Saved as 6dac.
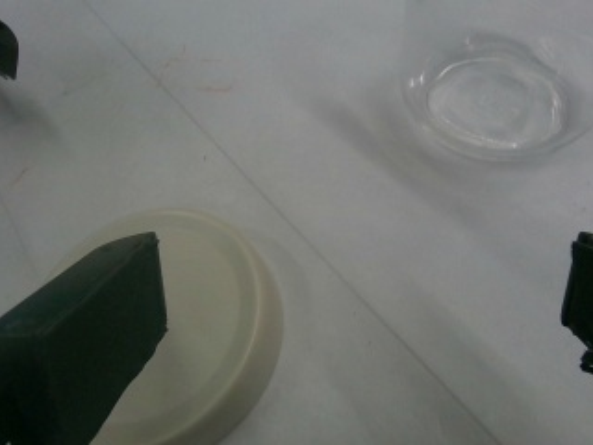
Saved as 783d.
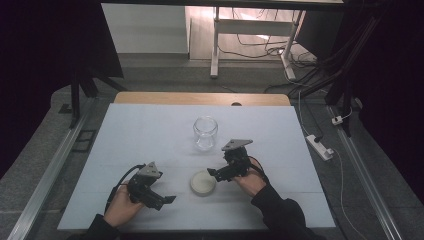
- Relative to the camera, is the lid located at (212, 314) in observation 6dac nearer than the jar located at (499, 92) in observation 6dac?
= yes
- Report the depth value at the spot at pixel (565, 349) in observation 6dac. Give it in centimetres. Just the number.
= 12.3
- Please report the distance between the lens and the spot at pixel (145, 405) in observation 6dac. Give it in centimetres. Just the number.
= 11.7
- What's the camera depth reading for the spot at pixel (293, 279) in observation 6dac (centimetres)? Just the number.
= 15.0
